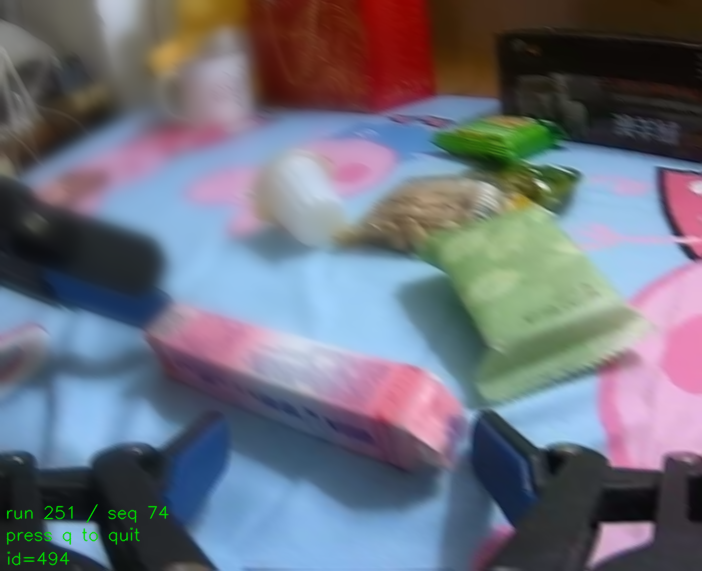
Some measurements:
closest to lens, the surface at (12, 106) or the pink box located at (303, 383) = pink box located at (303, 383)
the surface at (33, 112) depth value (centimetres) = 77.7
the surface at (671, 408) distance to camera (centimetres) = 14.8
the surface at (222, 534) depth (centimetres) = 14.1
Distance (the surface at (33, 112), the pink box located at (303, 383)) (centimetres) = 88.2
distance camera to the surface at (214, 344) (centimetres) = 17.9
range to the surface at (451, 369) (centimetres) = 18.7
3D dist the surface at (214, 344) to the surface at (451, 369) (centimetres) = 8.3
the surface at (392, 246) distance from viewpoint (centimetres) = 26.1
